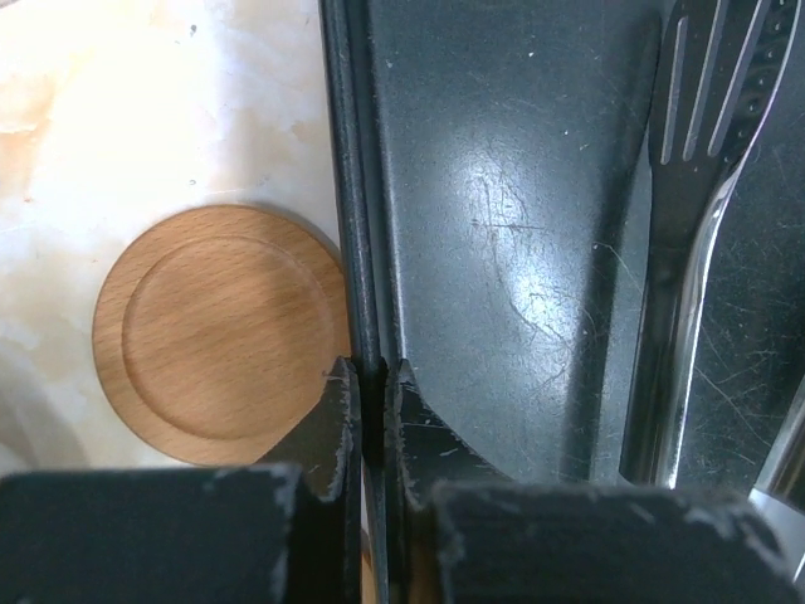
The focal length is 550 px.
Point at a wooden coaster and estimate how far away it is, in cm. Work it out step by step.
Pixel: (222, 339)
Opposite edges: (125, 422), (312, 235)
Apparent size = √((312 − 125)² + (422 − 235)²) = 264 px
Physical size ≈ 9.2 cm
Distance from the camera = focal length × physical size / apparent size = 550 × 9.2 / 264 = 19.2 cm
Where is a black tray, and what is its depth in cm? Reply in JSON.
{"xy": [492, 93], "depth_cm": 17.8}
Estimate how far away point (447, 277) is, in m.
0.172
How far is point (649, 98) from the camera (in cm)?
19.7
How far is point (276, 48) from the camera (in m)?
0.196
